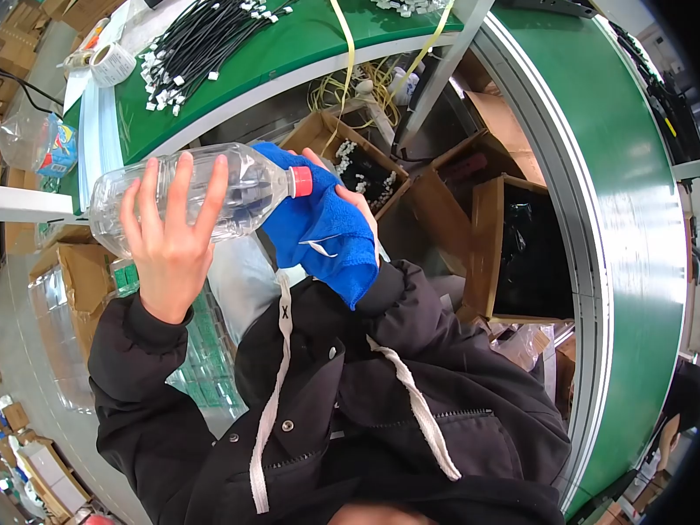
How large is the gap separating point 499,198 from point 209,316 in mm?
880

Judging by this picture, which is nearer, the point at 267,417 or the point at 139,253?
the point at 139,253

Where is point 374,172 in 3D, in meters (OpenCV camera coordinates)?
(0.094, -0.327, 0.945)

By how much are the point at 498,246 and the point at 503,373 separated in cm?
35.7

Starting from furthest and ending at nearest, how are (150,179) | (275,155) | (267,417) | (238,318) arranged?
(238,318)
(275,155)
(267,417)
(150,179)

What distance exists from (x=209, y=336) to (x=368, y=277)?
0.72 m

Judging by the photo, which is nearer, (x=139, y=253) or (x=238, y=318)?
(x=139, y=253)

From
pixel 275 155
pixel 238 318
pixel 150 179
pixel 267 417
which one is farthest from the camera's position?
pixel 238 318

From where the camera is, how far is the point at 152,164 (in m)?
0.17

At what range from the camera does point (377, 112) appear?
943 mm

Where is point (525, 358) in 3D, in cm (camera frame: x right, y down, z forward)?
(69.3, 36.4, 83.4)

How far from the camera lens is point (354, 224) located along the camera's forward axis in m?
0.24

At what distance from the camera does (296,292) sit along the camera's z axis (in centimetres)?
46.4

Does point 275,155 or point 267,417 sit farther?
point 275,155

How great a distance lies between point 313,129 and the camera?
3.118ft

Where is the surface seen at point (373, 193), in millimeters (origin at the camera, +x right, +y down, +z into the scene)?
(87, -252, 959)

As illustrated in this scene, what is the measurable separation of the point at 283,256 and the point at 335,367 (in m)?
0.14

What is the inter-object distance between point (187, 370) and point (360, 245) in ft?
2.82

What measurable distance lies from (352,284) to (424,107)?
0.54m

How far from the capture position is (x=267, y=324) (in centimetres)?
44.2

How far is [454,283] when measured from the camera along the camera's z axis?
3.520 feet

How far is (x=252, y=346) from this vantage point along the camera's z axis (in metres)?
0.43

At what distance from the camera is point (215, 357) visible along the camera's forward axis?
761 mm
